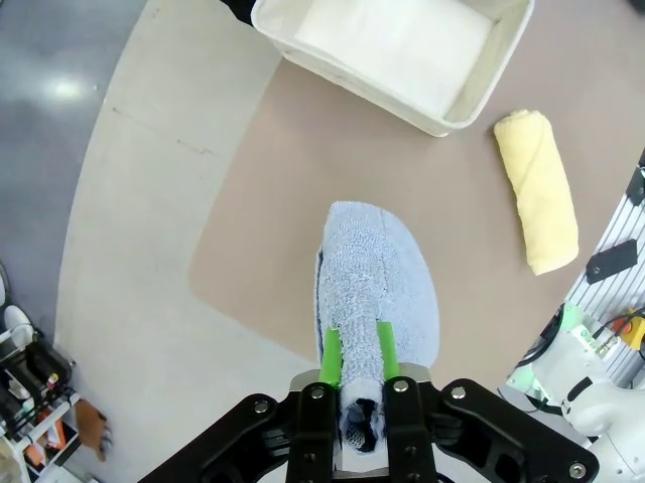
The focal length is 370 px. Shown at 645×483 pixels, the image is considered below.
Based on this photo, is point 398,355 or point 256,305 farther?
point 256,305

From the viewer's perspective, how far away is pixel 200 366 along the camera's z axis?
5.732ft

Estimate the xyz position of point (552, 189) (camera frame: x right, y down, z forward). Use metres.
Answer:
(0.313, -0.075, 0.420)

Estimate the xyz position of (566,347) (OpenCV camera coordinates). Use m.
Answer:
(0.519, 0.216, 0.624)

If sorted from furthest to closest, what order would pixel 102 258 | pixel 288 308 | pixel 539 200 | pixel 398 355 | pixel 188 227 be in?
pixel 102 258
pixel 188 227
pixel 288 308
pixel 539 200
pixel 398 355

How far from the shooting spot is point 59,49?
141.4cm

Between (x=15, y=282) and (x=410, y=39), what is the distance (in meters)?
2.730

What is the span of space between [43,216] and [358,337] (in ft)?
7.400

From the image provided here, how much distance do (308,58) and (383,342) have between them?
37.9cm

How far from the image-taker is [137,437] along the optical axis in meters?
2.050

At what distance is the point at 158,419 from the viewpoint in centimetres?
194.0

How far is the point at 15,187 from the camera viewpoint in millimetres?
1688

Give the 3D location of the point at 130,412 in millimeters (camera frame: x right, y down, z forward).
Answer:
(-1234, 1088, 1981)

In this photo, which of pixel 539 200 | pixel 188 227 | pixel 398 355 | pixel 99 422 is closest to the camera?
pixel 398 355

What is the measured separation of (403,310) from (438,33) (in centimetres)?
45.9

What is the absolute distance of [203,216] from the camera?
151.6 cm

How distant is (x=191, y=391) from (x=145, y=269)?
72.6cm

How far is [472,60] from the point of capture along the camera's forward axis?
17.72 inches

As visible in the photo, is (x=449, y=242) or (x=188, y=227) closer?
(x=449, y=242)

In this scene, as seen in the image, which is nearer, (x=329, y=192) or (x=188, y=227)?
(x=329, y=192)

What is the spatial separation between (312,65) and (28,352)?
2665 millimetres

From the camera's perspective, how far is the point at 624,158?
448 millimetres

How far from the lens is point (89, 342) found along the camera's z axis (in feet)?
6.135
